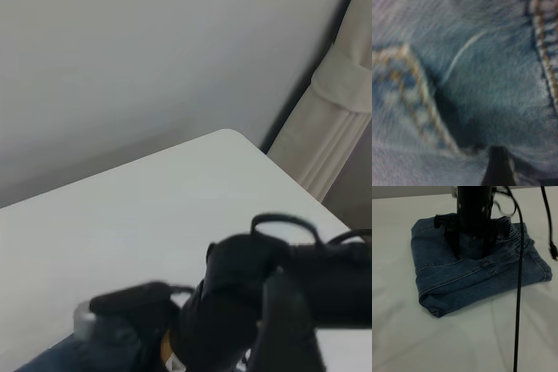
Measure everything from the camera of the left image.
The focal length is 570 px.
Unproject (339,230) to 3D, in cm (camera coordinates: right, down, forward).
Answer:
(24.7, 7.2, 91.8)

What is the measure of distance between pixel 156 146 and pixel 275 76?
324 millimetres

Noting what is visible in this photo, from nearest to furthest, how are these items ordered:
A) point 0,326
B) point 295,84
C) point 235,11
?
point 0,326 → point 235,11 → point 295,84

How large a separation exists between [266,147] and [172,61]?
61.4 cm

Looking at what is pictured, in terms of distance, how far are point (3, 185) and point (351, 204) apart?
3.952 feet

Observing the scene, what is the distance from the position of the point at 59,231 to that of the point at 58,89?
20.1 centimetres

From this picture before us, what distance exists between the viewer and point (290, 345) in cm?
9.6

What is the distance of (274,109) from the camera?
135.2 cm

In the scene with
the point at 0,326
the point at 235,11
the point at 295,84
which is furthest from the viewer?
the point at 295,84

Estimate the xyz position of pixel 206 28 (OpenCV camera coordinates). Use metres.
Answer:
(0.034, -0.256, 0.932)

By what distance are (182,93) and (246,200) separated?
24.9 cm

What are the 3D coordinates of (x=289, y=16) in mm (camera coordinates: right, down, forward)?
(195, -321, 1084)

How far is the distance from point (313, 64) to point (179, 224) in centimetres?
68.2

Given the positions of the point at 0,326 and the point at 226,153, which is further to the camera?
the point at 226,153

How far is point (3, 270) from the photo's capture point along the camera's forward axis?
670 mm

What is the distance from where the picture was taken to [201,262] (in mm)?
775

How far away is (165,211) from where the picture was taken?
0.82 m

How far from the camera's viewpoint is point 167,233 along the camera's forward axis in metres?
0.79

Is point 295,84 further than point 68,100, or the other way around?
point 295,84

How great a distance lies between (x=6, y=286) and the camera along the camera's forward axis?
65.6 cm

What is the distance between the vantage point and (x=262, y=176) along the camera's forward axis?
0.96 metres

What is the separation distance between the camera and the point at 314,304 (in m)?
0.34
